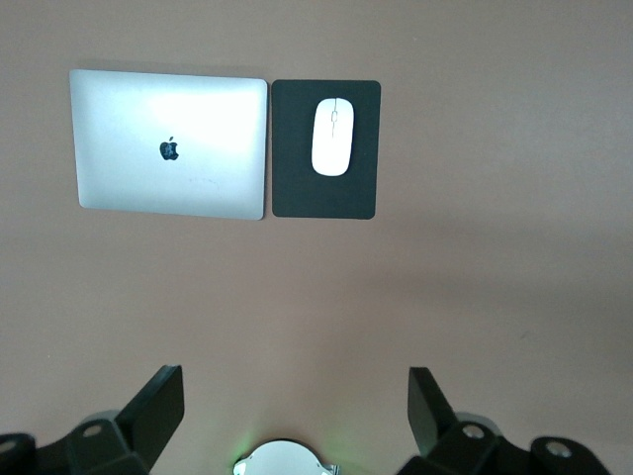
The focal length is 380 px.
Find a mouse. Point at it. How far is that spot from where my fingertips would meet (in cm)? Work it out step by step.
Where the fingertips would meet: at (295, 386), depth ≈ 16.4 cm
Mouse: at (334, 111), depth ≈ 57.3 cm
Forward = object depth − fingertip depth = 57.3 − 16.4 = 40.9 cm
Right of the fingertips ≈ 3.3 cm
Down from the fingertips ≈ -25.7 cm
Distance = √(forward² + right² + down²) = √(40.9² + 3.3² + (-25.7)²) = 48.4 cm
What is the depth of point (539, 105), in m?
0.564
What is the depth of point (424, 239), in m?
0.615
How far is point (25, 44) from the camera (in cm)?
57.5
